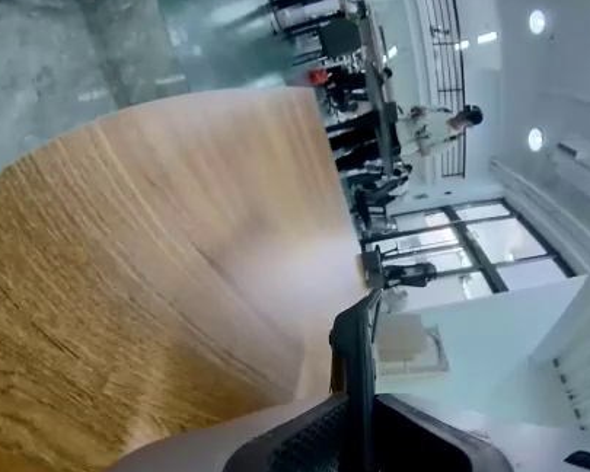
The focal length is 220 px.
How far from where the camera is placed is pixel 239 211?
7.60 inches

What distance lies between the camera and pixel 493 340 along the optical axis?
78.43 inches

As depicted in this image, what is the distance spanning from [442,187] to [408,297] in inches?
151.64

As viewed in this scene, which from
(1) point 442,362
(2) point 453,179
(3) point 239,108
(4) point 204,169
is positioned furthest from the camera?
(2) point 453,179

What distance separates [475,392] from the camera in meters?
1.637

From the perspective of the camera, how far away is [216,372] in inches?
4.47

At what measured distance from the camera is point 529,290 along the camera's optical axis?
2.204 metres

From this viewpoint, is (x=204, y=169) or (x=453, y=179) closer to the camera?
(x=204, y=169)

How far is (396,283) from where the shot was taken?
2621mm

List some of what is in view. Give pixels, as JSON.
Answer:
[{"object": "calculator", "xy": [353, 353]}]

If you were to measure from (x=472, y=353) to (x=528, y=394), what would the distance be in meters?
0.941

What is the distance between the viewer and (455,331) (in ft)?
7.777

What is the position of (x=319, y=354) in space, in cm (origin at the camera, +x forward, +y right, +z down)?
(26.1, 2.7, 15.4)

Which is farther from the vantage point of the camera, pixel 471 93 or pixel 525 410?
pixel 471 93

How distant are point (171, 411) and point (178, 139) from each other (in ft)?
0.500

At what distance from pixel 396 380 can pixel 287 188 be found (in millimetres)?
3000

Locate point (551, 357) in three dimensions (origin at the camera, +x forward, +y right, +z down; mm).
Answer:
(1247, 3075, 1352)

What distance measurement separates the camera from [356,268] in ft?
2.486
